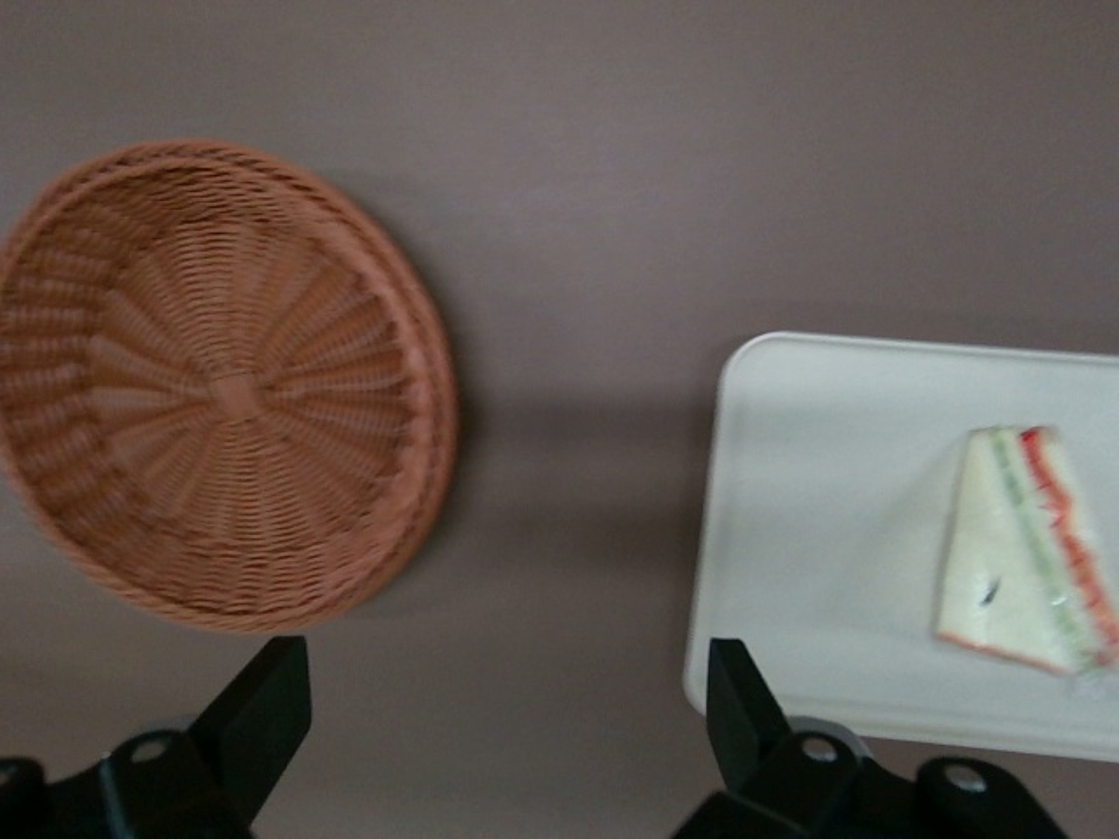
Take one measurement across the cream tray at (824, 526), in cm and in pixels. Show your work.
Real size ≈ 27.1 cm
Opposite edges: (899, 738), (930, 344)
Apparent size = sqrt((930 - 899)^2 + (738 - 344)^2) = 395 px
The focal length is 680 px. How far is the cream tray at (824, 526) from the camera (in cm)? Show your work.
Distance from the camera = focal length * real size / apparent size = 680 * 27.1 / 395 = 46.7 cm
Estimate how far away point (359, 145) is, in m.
0.414
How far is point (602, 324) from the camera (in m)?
0.427
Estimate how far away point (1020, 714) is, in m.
0.457
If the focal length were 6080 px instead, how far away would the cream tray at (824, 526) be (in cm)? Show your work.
Distance from the camera = focal length * real size / apparent size = 6080 * 27.1 / 395 = 417.1 cm
